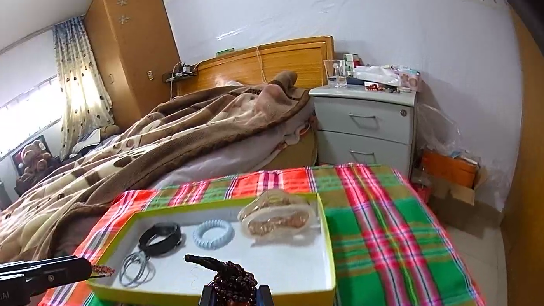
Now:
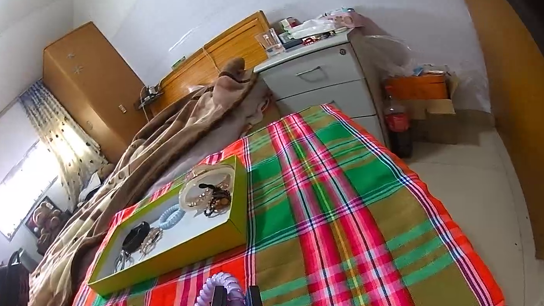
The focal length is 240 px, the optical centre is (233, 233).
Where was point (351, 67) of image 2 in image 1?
[404, 130]
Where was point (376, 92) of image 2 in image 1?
[412, 159]
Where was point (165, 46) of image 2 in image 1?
[217, 30]
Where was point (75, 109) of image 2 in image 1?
[103, 58]
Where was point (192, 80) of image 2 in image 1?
[231, 74]
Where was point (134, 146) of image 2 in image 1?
[150, 117]
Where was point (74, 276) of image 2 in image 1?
[56, 241]
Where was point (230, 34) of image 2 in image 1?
[291, 46]
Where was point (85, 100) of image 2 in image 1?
[117, 52]
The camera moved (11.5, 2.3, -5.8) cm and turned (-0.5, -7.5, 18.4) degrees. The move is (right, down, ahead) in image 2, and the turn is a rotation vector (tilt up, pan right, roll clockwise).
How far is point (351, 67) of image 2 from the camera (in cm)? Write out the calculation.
In image 1: (404, 130)
Lens distortion: too large to triangulate
Estimated depth ≈ 57.4 cm
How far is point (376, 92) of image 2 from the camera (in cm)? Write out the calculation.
In image 1: (412, 159)
Lens distortion: too large to triangulate
Estimated depth ≈ 66.7 cm
